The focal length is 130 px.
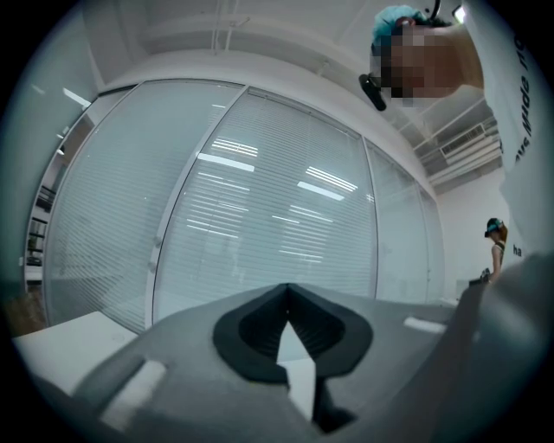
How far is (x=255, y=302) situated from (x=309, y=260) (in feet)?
1.686

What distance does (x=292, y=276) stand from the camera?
50.3cm

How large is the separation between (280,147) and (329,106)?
1.224 m

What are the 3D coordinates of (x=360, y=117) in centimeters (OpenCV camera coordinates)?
(119.1, -152.2, 142.6)

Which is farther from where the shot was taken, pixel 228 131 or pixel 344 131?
pixel 344 131

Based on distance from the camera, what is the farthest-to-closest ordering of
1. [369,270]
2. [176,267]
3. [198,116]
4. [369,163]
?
[369,163] > [369,270] > [198,116] > [176,267]

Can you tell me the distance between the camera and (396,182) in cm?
121.9

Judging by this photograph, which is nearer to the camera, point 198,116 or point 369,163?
point 198,116

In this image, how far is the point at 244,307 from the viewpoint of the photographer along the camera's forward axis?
6.5 centimetres

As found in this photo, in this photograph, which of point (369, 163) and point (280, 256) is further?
point (369, 163)

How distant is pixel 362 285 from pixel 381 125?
269.5cm

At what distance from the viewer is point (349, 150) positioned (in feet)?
3.082

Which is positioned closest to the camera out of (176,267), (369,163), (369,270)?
(176,267)

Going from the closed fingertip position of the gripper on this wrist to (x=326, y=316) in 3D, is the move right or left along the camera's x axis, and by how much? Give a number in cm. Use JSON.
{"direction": "right", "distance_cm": 1.8}

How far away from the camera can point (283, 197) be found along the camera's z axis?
0.584 metres

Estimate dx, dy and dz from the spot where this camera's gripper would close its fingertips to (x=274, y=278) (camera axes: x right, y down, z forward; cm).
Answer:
(-2.5, 16.8, 36.9)

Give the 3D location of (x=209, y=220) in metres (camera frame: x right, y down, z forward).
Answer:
(-0.257, -0.003, 0.453)

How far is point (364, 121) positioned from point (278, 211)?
2.083 metres

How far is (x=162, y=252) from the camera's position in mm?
364

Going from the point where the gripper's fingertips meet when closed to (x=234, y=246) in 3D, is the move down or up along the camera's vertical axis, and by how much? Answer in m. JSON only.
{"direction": "down", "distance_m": 0.040}

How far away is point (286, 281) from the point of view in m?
0.489

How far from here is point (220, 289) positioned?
15.93 inches

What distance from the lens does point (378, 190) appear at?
99.9 cm

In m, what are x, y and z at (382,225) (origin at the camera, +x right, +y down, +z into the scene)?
(0.826, 0.036, 0.889)

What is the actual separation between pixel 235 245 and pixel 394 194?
5.187 ft

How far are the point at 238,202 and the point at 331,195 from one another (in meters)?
0.509

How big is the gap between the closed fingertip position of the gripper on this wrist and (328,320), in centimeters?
5.4
